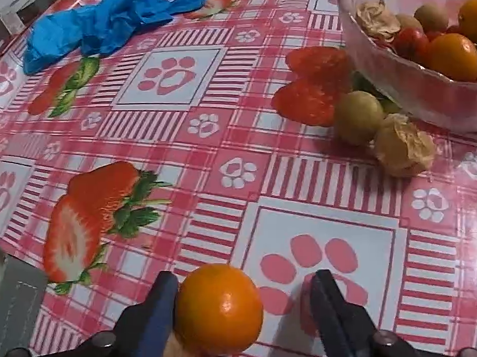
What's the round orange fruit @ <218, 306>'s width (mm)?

32 mm

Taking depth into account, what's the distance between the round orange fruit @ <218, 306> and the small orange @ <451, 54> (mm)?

166 mm

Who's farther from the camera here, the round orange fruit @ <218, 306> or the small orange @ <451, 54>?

the small orange

